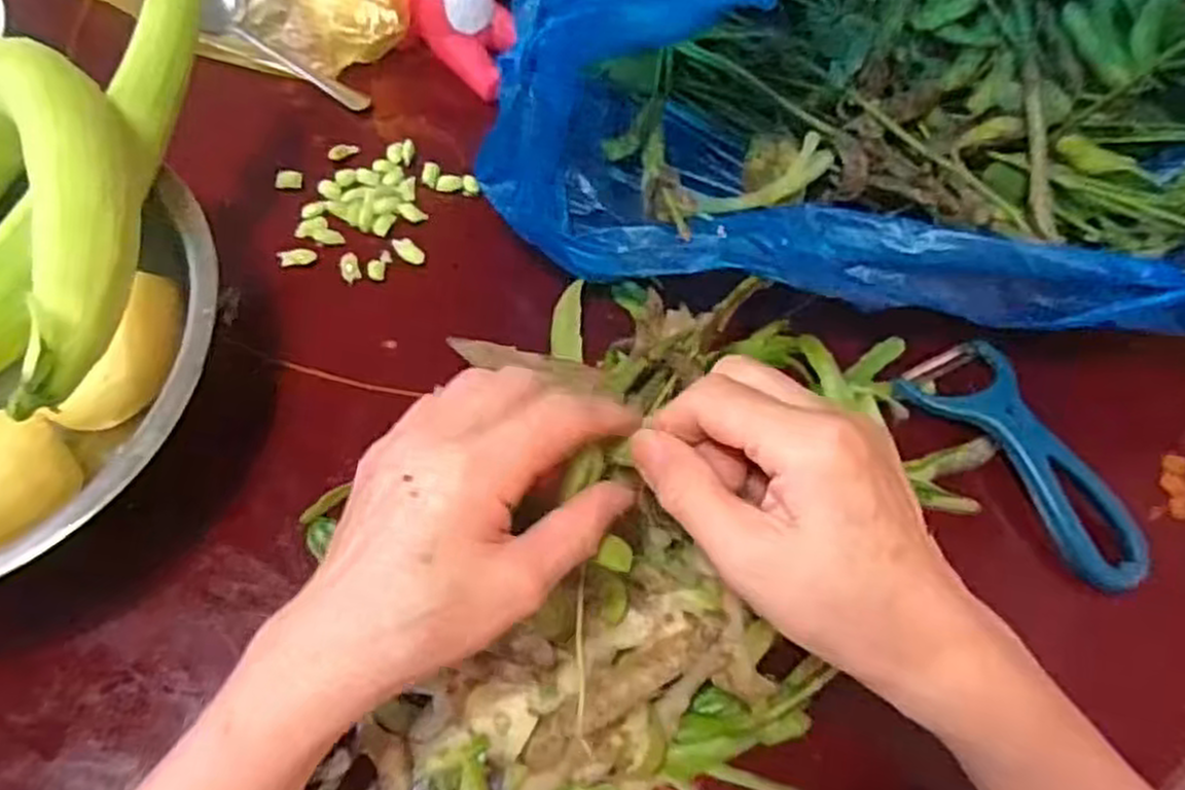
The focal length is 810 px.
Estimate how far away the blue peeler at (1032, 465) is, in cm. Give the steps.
Opposite edges: (930, 359), (1149, 573)
Actual size ≈ 15.7 cm
Apparent size = √((1149 - 930)² + (573 - 359)²) = 306 px
Depth = focal length · actual size / apparent size = 810 · 15.7 / 306 = 41.6 cm
